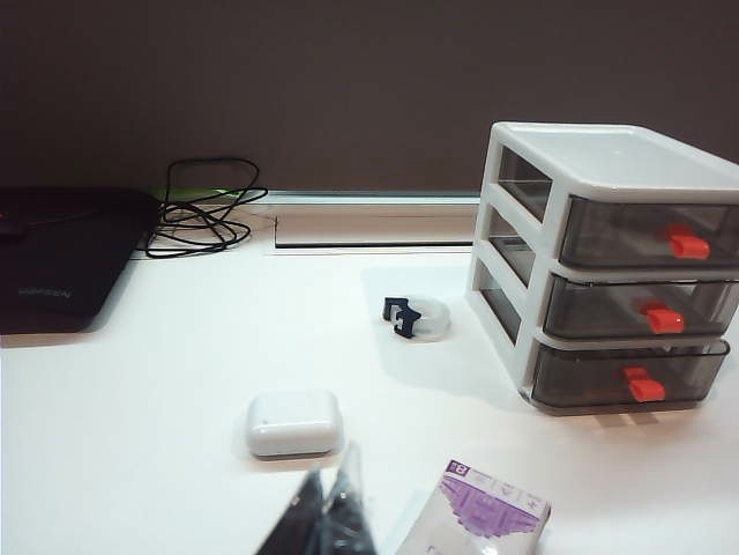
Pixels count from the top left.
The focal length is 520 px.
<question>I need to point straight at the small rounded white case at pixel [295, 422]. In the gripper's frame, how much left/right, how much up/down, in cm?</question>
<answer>Left 4.1 centimetres, then down 13.9 centimetres</answer>
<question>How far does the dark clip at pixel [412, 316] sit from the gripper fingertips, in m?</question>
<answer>0.330 metres</answer>
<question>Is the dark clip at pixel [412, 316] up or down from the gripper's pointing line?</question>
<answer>Down</answer>
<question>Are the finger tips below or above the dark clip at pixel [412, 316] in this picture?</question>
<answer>Below</answer>
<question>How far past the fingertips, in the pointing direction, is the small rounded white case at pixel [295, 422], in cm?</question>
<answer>15.9 centimetres</answer>
